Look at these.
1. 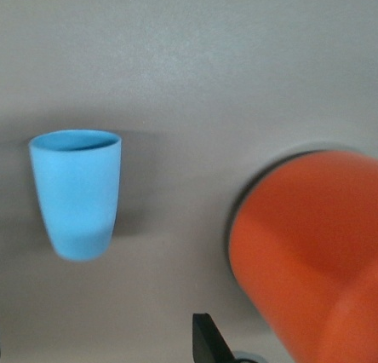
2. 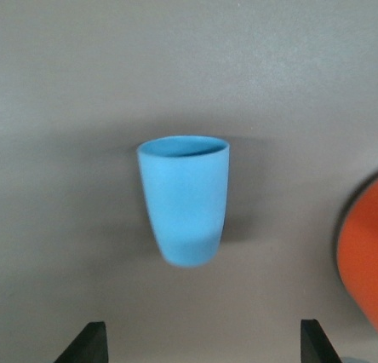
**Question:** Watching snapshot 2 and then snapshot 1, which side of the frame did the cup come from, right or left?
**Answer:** right

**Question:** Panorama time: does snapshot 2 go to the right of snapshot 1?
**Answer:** no

